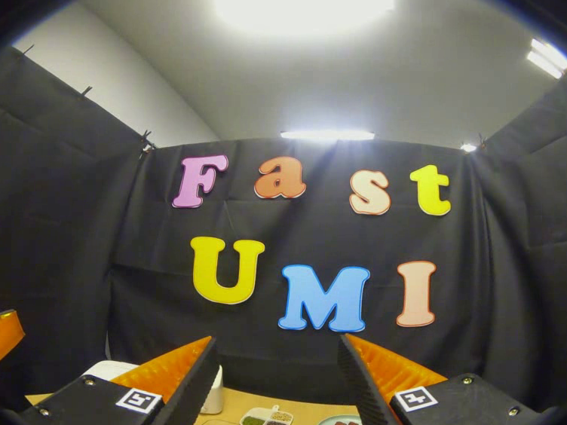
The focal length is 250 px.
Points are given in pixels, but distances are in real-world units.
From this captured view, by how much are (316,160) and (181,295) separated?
94.1 cm

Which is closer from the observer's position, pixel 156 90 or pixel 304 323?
pixel 304 323

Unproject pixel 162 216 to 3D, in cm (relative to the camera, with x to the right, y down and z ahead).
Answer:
(-60.4, 1.0, 110.7)

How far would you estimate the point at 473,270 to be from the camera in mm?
779

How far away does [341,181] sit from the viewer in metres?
1.079

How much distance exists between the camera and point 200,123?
2.924m

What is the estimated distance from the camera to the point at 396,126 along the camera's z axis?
2.597 metres

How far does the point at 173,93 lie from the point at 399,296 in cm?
314.7

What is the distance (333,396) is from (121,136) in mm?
1879

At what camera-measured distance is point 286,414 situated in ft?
1.767

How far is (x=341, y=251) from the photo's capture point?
0.946 m

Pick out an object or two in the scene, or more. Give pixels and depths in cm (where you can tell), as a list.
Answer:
- square black-and-white marker (417, 398)
- white divided dish (267, 420): 49.5 cm

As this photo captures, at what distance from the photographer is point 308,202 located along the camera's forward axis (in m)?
1.053

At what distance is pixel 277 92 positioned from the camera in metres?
2.449

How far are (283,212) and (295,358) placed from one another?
696mm

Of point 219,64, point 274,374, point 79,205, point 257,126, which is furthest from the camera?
point 257,126

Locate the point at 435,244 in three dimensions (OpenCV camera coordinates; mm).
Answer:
(663, 138, 897)

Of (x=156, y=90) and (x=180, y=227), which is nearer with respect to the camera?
(x=180, y=227)
